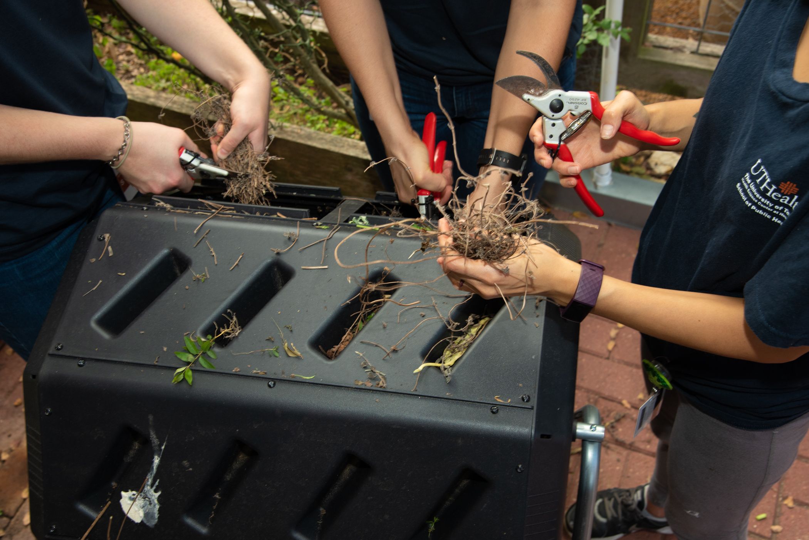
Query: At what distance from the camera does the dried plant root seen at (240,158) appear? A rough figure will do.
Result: 102 centimeters
